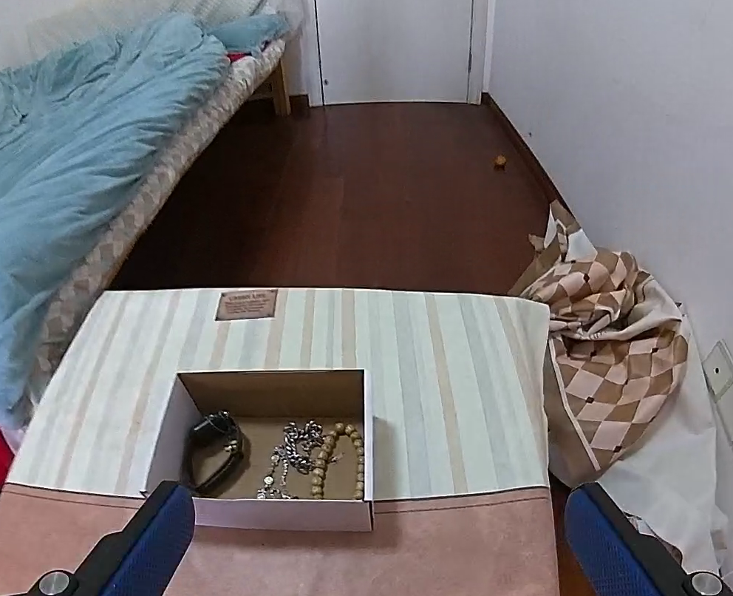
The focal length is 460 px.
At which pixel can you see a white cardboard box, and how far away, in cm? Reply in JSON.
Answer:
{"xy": [284, 515], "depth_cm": 31.0}

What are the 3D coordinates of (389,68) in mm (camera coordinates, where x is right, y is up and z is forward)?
(115, 1233, 2215)

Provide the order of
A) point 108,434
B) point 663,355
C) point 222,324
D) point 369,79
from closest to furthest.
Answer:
point 108,434 → point 222,324 → point 663,355 → point 369,79

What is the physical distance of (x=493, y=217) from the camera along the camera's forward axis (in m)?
1.482

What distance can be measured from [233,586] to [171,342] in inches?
11.71

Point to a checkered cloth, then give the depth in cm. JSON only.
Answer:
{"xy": [612, 342], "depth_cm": 76.9}

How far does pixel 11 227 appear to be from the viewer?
1.628ft

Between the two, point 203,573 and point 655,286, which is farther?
point 655,286

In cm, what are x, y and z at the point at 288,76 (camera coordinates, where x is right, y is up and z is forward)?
(-41.9, 120.4, 223.2)

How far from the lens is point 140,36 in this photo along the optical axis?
148.3 cm

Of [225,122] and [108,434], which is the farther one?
[225,122]

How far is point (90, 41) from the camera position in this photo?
146.4 cm

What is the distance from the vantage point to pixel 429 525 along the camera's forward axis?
34.0cm

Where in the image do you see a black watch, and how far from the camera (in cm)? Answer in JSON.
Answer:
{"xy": [218, 453], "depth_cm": 39.5}

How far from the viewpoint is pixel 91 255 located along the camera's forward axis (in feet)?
2.163

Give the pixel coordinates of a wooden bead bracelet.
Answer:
[342, 461]

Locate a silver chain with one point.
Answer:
[298, 453]

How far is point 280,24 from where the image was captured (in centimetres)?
176.8

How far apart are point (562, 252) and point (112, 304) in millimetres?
903

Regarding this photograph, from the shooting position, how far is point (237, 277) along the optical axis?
1.294 meters

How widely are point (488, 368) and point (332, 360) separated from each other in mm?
164

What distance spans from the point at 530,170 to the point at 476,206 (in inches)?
15.47
